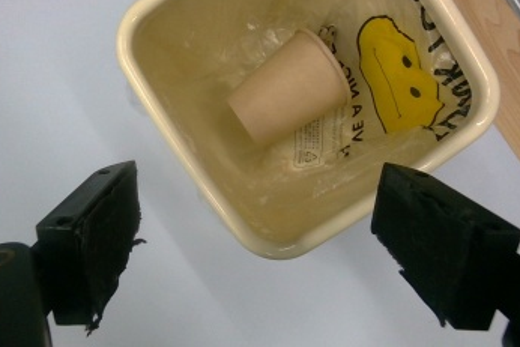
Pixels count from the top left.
**Question:** The tan paper cup — how wide is it in reality, in mm?
**Answer:** ~57 mm

**Question:** What's the span of the tan paper cup along its longest direction, in mm?
**Answer:** ~81 mm

**Question:** What's the depth of the tan paper cup in this frame, in mm?
**Answer:** ~240 mm

